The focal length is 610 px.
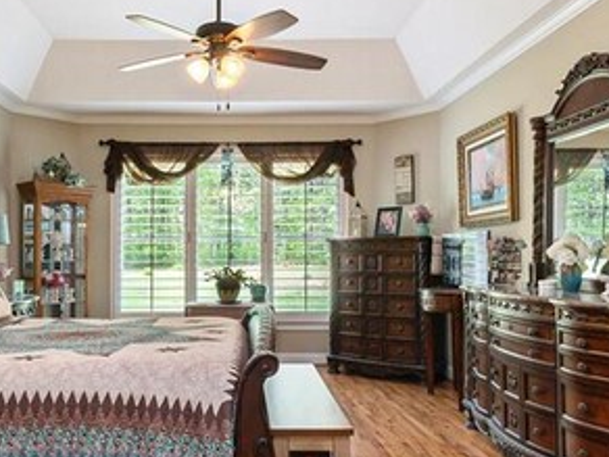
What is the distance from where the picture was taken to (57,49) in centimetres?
548

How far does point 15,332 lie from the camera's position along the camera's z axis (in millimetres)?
3361

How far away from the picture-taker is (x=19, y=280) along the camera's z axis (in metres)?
5.39

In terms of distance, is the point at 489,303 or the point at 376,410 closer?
the point at 489,303

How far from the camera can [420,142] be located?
21.6 ft

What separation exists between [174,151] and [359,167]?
203 centimetres

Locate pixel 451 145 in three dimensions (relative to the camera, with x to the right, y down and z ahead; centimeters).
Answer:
(138, -80, 617)

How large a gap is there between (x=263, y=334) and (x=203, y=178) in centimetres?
214

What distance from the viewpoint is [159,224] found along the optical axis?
6.54 metres

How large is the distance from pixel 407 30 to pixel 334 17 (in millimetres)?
707

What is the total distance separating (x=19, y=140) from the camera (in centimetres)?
581

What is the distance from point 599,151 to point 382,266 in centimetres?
255

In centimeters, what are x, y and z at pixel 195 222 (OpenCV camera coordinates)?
(-123, -7, 664)

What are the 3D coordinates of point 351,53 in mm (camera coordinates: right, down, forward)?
(407, -1648, 5916)

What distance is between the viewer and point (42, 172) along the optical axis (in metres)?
5.71

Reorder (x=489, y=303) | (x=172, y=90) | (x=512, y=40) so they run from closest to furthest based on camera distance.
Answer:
(x=489, y=303)
(x=512, y=40)
(x=172, y=90)

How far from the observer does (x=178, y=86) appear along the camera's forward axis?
228 inches

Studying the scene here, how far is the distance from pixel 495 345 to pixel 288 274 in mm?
3153

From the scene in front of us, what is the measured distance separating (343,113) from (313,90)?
0.71 m

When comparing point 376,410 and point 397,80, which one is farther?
point 397,80

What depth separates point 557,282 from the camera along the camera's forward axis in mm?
3646

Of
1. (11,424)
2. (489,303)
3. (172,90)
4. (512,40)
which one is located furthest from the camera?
(172,90)

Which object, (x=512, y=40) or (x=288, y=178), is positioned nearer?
(x=512, y=40)
